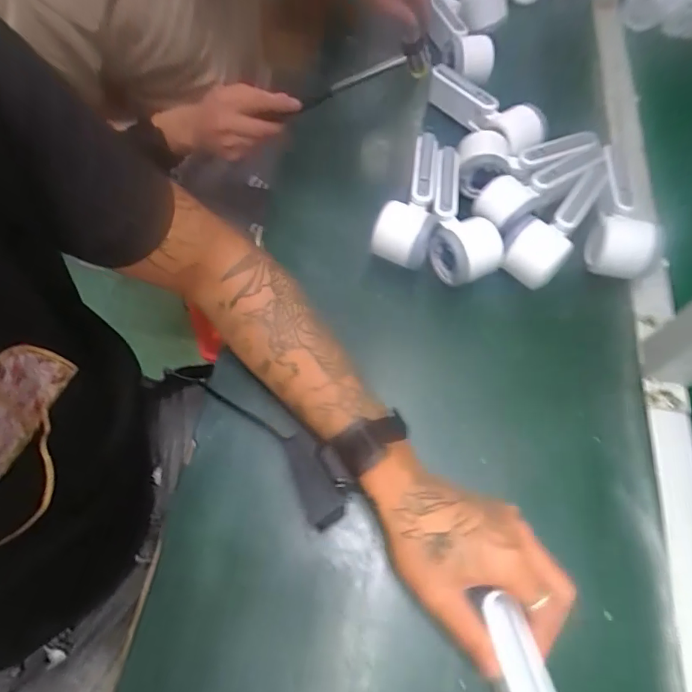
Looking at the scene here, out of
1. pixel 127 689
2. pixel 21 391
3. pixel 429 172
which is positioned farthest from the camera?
pixel 429 172

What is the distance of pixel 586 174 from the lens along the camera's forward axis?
1.563 feet

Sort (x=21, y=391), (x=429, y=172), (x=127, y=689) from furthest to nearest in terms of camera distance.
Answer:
1. (x=429, y=172)
2. (x=127, y=689)
3. (x=21, y=391)

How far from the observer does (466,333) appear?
1.501 ft

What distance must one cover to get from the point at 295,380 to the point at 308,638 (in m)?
0.194

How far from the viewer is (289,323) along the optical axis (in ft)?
1.193

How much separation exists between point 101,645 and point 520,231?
570 mm

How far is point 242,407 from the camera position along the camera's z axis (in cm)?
40.9

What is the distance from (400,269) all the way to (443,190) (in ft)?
0.292

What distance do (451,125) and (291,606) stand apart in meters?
0.552

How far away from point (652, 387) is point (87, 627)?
0.589 metres

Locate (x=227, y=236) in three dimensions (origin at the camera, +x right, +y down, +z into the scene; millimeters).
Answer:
(-92, -85, 357)

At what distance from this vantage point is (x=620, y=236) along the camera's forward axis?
1.455ft

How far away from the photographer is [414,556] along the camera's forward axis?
313 mm

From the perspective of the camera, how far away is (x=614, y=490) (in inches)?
15.60

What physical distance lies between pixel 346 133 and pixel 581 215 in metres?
0.299

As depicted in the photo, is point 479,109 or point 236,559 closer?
point 236,559

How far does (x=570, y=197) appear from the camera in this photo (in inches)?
18.33

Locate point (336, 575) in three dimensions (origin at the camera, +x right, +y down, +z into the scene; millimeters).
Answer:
(-7, 180, 361)

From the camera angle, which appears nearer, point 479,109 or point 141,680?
point 141,680

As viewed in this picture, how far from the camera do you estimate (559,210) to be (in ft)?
1.500

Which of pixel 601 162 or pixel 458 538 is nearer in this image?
pixel 458 538

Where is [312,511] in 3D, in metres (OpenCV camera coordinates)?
(-0.028, 0.135, 0.376)
